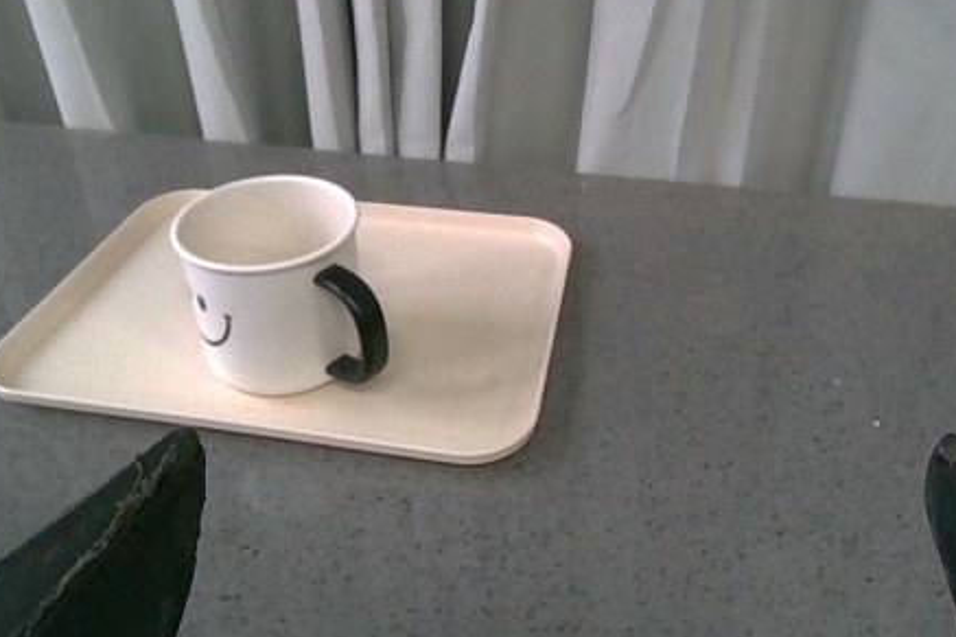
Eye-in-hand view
Question: depth of the mug
Give it in meters. Round it.
Answer: 0.50

Question: How much left-right adjustment before the fingers are lined up with the mug? Give it in meters. Round it.
Answer: 0.14 to the left

